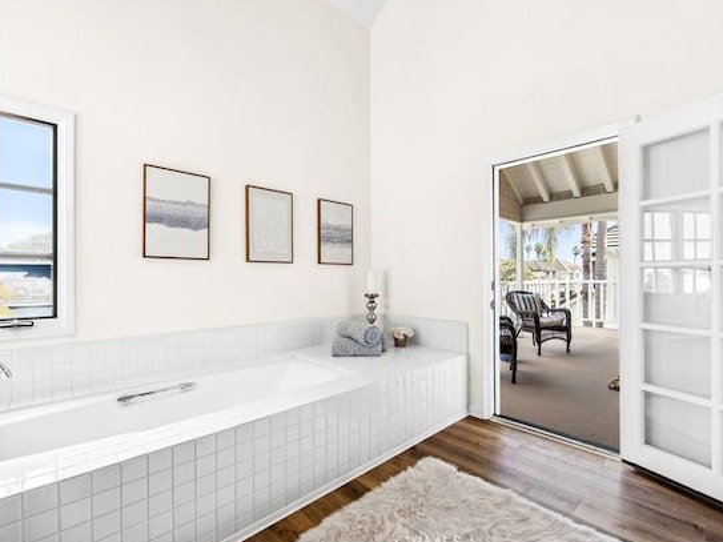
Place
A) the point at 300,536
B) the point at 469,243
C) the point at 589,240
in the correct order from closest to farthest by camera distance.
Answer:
1. the point at 300,536
2. the point at 469,243
3. the point at 589,240

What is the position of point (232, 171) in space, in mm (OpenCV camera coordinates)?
(-879, -683, 2613)

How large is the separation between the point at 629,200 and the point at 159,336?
2750mm

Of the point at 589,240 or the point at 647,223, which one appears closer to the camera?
the point at 647,223

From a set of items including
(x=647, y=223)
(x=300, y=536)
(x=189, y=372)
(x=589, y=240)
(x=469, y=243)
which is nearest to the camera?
(x=300, y=536)

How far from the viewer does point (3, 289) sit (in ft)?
6.19

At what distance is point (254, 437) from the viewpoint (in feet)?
5.26

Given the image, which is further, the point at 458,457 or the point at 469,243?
the point at 469,243

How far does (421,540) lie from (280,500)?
0.63 m

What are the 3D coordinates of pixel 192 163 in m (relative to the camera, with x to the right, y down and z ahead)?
(-1.07, -0.68, 2.43)

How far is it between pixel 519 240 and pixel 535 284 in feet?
2.73

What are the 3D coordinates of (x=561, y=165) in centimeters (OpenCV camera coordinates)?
(306, -161, 568)

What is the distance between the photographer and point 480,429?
2552 mm

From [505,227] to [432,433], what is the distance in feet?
15.6

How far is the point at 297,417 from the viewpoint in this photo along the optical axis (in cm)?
176

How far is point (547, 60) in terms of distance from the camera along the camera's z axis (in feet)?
7.81

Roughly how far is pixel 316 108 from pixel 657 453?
319 cm

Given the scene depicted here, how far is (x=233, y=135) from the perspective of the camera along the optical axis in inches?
103

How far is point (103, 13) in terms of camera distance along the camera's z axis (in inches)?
83.1

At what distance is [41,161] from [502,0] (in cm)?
300

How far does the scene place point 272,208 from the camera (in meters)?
2.82

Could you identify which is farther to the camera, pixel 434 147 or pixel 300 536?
pixel 434 147

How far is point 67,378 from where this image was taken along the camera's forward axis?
1995 millimetres
